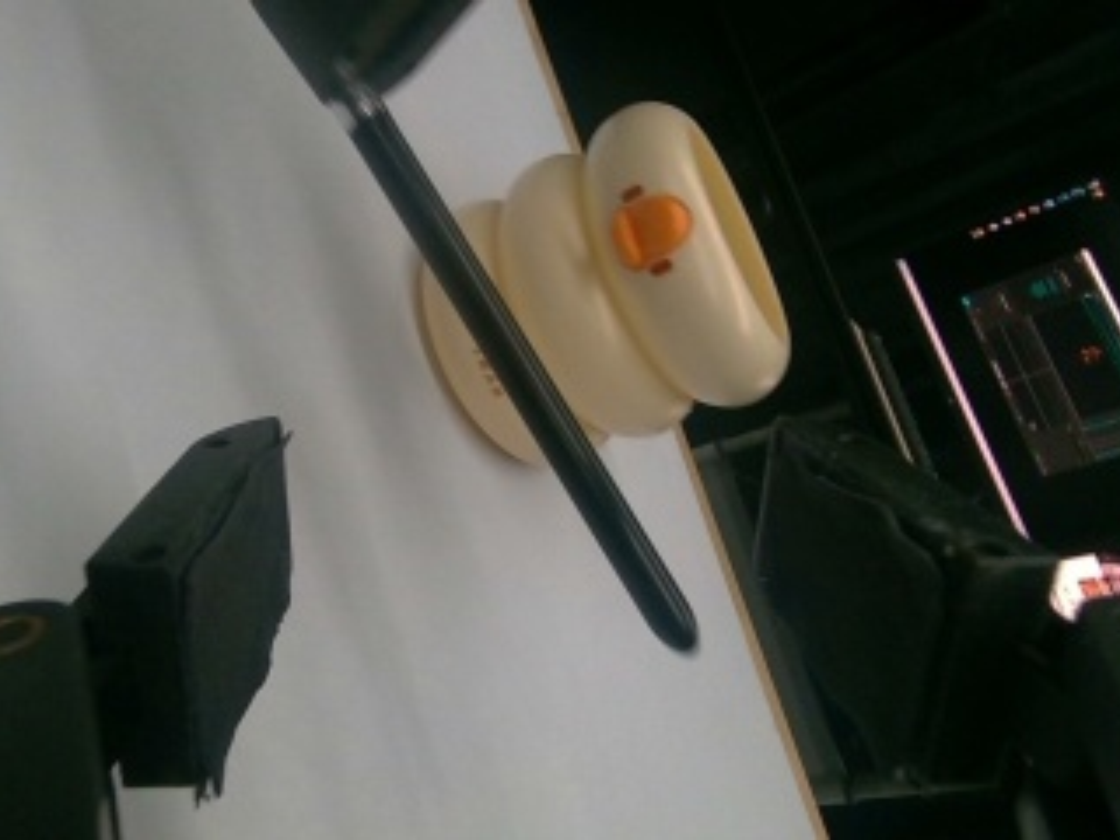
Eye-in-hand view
(1) Sliding the camera sideways to get the lit screen at 1072,351 out of the shot quickest, which way should it move, right or left? Format: JSON
Solution: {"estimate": "left"}
(2) If the lit screen at 1072,351 had been mistakenly moved to exactly where the orange beak at 652,225 is, which way would it need to go back in the image, right or left? Format: JSON
Solution: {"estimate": "right"}
(3) To bring the camera into contact with one of the lit screen at 1072,351 or the orange beak at 652,225, which needs more travel? Format: JSON
Solution: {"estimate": "the lit screen"}
